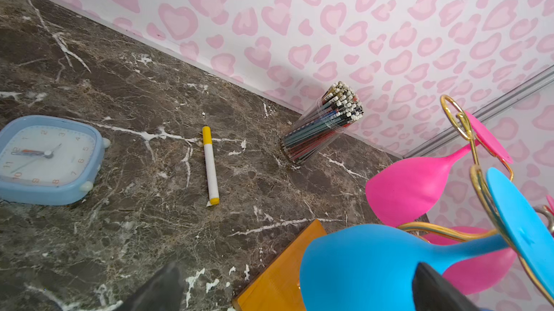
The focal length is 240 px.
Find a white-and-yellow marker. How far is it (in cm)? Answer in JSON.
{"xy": [213, 194], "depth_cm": 39.4}
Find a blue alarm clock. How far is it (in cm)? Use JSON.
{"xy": [38, 166], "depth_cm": 26.4}
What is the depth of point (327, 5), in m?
0.506
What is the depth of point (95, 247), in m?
0.288
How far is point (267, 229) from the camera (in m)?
0.436
